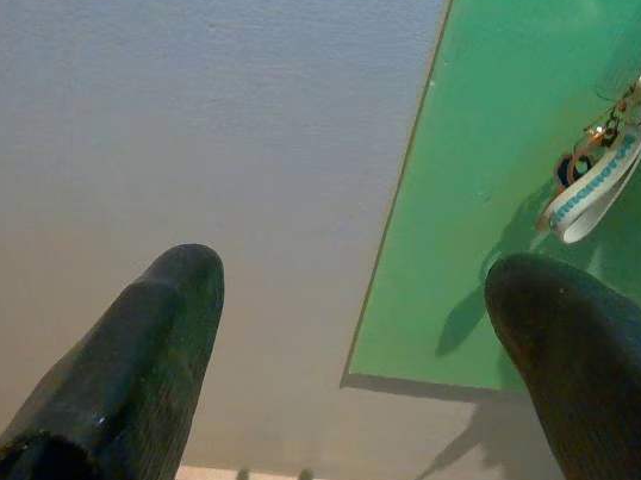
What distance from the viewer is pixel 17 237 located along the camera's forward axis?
0.35 m

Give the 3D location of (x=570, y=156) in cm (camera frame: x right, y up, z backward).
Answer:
(13.3, 4.4, -25.5)

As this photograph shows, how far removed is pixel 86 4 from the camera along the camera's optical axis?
222 mm

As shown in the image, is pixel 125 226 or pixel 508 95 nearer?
pixel 508 95

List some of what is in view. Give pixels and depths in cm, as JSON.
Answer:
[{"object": "strap", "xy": [601, 178], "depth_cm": 24.0}]

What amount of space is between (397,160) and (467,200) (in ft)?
0.16

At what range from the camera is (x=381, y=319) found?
0.39 metres

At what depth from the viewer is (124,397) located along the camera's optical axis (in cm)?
5.8

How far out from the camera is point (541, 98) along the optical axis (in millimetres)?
235

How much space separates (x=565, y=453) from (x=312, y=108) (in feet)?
0.70

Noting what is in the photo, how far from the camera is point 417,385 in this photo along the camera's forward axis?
479 millimetres

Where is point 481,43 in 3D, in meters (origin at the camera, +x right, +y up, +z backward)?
(0.074, 0.090, -0.218)

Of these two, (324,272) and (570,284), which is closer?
(570,284)

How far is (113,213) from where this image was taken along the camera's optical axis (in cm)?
32.7

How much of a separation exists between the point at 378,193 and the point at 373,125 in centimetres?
5.0

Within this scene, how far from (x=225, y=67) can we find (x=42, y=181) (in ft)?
0.51

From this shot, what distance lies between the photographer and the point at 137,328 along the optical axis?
0.220ft

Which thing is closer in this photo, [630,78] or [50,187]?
[630,78]
